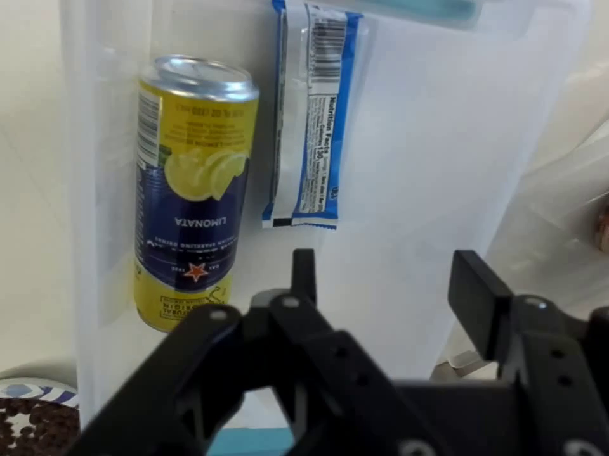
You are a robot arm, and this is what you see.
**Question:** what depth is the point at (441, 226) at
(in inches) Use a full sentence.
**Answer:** In camera coordinates, the point at (441, 226) has a depth of 13.8 in.

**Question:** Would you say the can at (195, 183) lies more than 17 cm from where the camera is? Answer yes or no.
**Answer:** yes

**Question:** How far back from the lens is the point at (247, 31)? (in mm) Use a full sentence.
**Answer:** The point at (247, 31) sits 253 mm from the camera.

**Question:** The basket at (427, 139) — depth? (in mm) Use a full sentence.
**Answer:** The z-distance from the camera to the basket at (427, 139) is 311 mm.

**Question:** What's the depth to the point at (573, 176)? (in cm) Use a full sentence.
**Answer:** The camera is separated from the point at (573, 176) by 35.6 cm.

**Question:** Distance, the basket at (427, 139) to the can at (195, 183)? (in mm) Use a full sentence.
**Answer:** The distance separating the basket at (427, 139) and the can at (195, 183) is roughly 164 mm.

